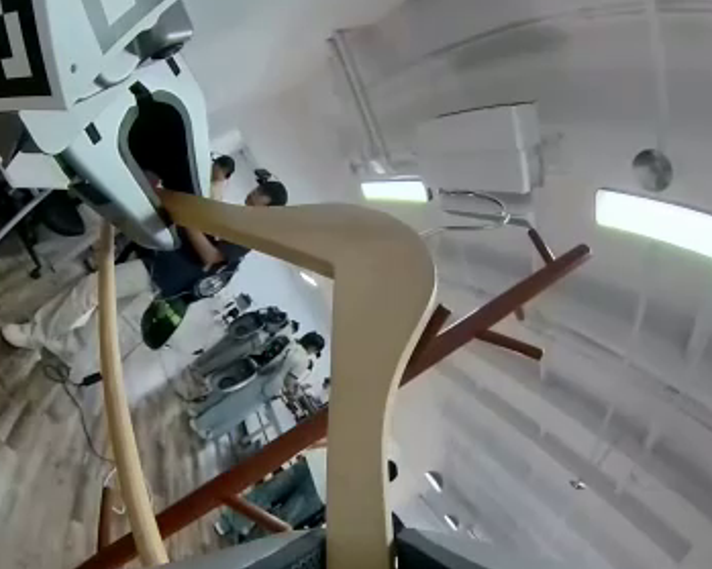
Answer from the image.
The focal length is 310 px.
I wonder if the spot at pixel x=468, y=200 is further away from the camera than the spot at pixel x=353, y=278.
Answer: yes
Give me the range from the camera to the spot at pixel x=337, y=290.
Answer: 12 cm
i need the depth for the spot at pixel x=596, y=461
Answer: 259 cm
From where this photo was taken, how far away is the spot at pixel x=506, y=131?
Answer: 153 cm
